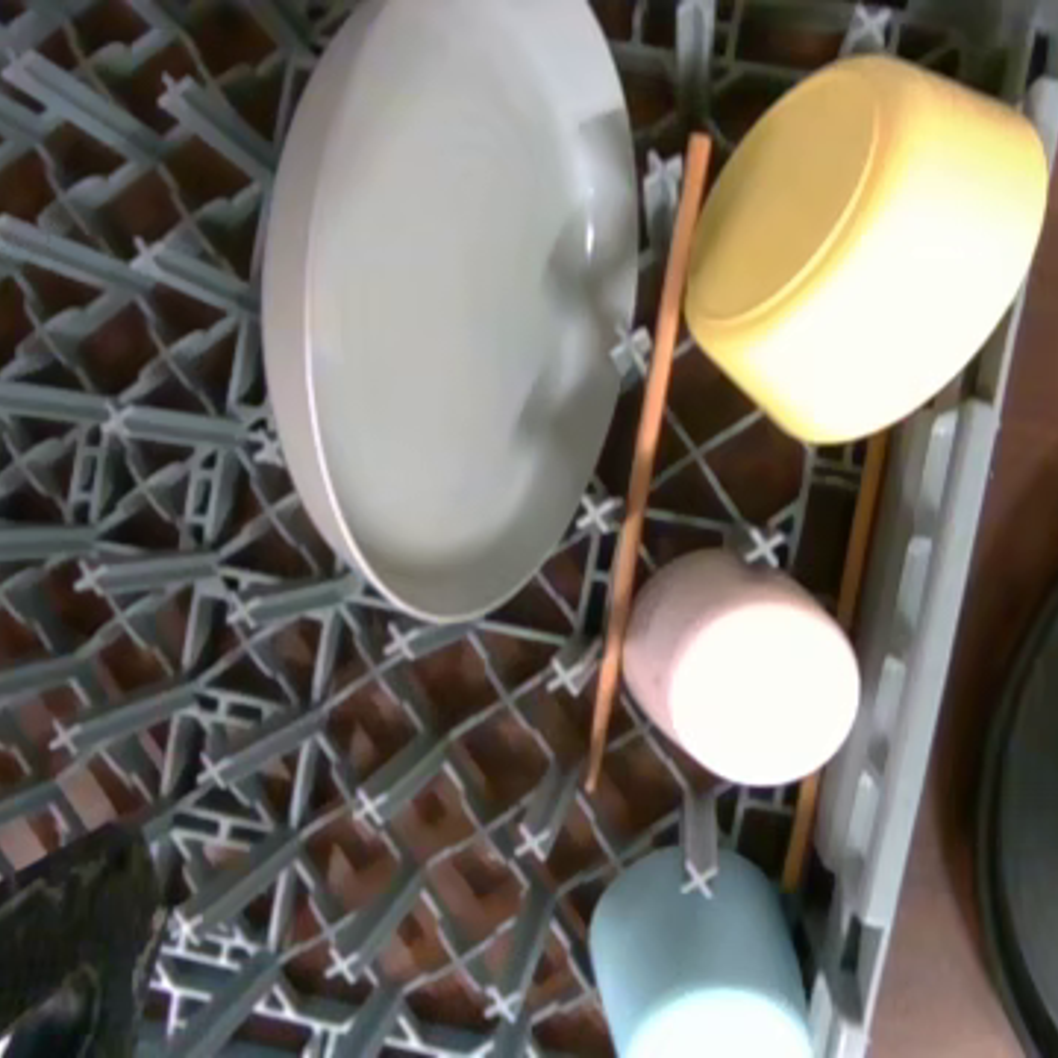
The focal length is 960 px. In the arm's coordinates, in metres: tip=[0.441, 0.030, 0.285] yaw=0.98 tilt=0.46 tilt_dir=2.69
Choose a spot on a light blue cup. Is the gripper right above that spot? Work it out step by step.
Light blue cup: pixel (695, 956)
Going straight down, the gripper lands at: (669, 643)
Error right in the picture ≈ 0.009 m
Error up in the picture ≈ -0.099 m
Picture right, in the arm's axes = (cos(yaw), sin(yaw)) = (cos(0.98), sin(0.98)) = (0.557, 0.830)
Picture up, in the arm's axes = (-sin(yaw), cos(yaw)) = (-0.830, 0.557)
Move = error right × picture right + error up × picture up = 0.009 × (0.557, 0.830) + (-0.099) × (-0.830, 0.557) = (0.087, -0.048) m
New position = tip + move = (0.441, 0.030) + (0.087, -0.048) = (0.528, -0.018) m
Distance to move = √(0.087² + (-0.048)²) = 0.099 m
Lined up (within 0.02 m)? 0.099 ≥ 0.02, so no
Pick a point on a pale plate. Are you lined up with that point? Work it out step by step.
Pale plate: pixel (454, 221)
Going straight down, the gripper lands at: (669, 643)
Error right in the picture ≈ -0.065 m
Error up in the picture ≈ 0.125 m
Picture right, in the arm's axes = (cos(yaw), sin(yaw)) = (cos(0.98), sin(0.98)) = (0.557, 0.830)
Picture up, in the arm's axes = (-sin(yaw), cos(yaw)) = (-0.830, 0.557)
Move = error right × picture right + error up × picture up = -0.065 × (0.557, 0.830) + 0.125 × (-0.830, 0.557) = (-0.140, 0.016) m
New position = tip + move = (0.441, 0.030) + (-0.140, 0.016) = (0.301, 0.046) m
Distance to move = √((-0.140)² + 0.016²) = 0.141 m
Lined up (within 0.02 m)? 0.141 ≥ 0.02, so no
